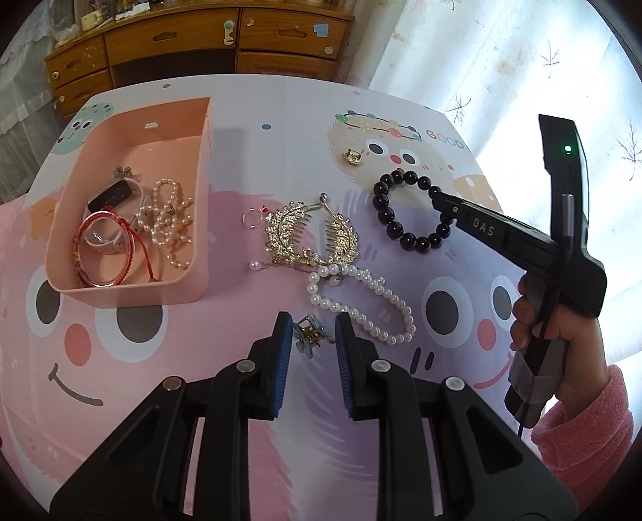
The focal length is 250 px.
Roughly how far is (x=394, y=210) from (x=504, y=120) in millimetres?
272

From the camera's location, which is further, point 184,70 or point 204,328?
point 184,70

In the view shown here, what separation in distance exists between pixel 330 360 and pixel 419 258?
0.408 feet

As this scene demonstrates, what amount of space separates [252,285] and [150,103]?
0.983ft

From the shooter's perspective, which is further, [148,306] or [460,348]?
[460,348]

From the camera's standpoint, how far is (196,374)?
0.138m

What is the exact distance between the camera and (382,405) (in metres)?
0.060

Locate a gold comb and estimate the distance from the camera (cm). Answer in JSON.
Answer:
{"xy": [310, 235], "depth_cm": 20.1}

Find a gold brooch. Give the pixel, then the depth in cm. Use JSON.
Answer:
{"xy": [354, 156], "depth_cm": 24.9}

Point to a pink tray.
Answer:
(201,132)

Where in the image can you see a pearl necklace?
[362,303]

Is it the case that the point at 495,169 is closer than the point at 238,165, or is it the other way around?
the point at 238,165

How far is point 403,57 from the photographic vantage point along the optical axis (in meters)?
0.375

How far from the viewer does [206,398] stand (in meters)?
0.060

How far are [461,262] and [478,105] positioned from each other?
0.300 meters

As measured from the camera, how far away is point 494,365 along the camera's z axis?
0.186 m

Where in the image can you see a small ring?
(252, 218)

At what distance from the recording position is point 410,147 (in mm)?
294

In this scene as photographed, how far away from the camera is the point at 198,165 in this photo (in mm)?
150

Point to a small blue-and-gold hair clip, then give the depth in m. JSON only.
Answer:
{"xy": [308, 336], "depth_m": 0.165}

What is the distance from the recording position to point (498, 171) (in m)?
0.296

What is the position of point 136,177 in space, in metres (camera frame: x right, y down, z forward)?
(-0.174, -0.072, 0.186)

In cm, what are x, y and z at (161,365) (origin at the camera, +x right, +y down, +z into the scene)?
(-10.6, 7.9, 13.3)
